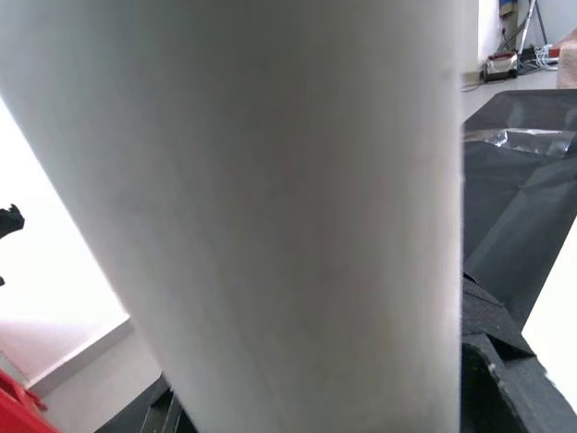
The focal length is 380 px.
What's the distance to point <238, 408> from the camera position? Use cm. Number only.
6.1
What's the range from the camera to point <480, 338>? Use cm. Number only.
6.8
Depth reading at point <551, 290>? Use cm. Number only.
29.3
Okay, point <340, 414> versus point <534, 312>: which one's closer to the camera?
point <340, 414>
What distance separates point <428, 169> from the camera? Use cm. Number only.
5.1
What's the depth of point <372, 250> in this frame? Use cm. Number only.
5.3
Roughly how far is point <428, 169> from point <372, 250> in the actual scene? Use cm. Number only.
1.3
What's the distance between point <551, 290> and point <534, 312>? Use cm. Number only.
2.8
